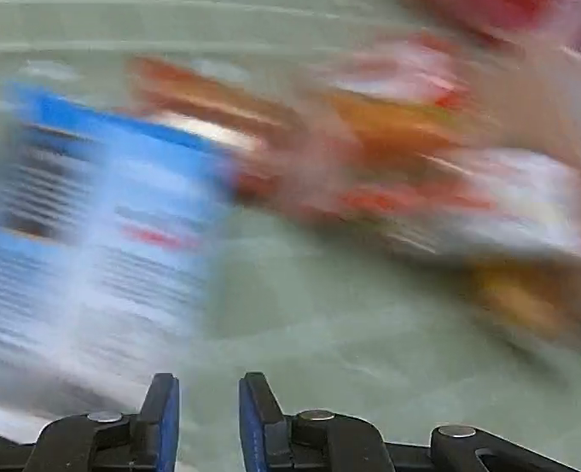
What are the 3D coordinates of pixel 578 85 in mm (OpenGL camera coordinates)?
(226, 114, -452)

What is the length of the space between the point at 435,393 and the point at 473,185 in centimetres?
9.8

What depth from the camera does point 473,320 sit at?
0.318m

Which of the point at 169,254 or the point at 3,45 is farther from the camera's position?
the point at 3,45

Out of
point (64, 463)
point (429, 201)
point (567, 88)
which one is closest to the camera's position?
point (64, 463)

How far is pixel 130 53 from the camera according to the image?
341 mm

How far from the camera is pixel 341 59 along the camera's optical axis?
0.422 m

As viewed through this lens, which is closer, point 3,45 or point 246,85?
point 3,45

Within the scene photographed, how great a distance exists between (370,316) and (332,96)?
118 millimetres

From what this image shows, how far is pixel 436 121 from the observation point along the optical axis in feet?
1.046

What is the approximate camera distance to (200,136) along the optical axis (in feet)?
0.994

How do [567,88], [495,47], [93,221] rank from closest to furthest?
[93,221], [567,88], [495,47]

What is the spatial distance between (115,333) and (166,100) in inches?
5.37

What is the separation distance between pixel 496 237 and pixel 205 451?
18.1cm

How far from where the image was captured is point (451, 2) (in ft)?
1.660

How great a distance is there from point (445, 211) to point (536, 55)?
7.24 inches

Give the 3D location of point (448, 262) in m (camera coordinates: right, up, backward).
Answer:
(0.083, -0.014, -0.328)

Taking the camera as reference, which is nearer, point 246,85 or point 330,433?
point 330,433

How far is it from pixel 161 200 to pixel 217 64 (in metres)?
0.144

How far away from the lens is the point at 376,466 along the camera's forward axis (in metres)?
0.087

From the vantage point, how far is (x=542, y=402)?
0.997 feet

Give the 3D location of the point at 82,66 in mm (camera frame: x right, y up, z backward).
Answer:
(-110, 91, -320)

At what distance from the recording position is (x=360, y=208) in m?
0.300
